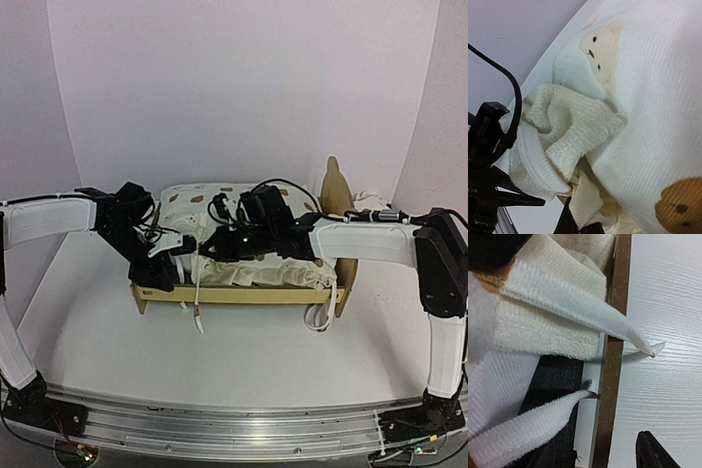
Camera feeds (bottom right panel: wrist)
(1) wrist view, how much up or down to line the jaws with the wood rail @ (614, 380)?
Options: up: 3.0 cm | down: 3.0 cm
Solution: up: 3.0 cm
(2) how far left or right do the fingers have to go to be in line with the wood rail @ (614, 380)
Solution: Right: 0.9 cm.
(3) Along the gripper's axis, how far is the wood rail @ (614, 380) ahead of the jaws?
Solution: 1.6 cm.
